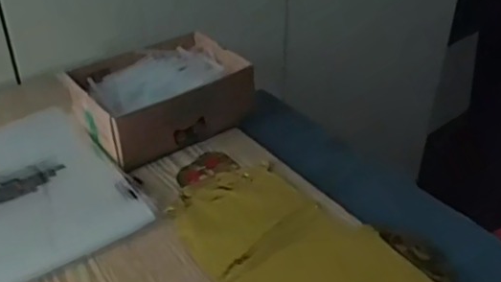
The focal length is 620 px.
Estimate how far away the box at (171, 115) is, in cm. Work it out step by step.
Edge pixels: (84, 127), (250, 62)
Physical size ≈ 20.3 cm
Size in pixels = √((250 − 84)² + (127 − 62)²) = 178 px
Depth = focal length × physical size ÷ size in pixels = 620 × 20.3 ÷ 178 = 70.7 cm
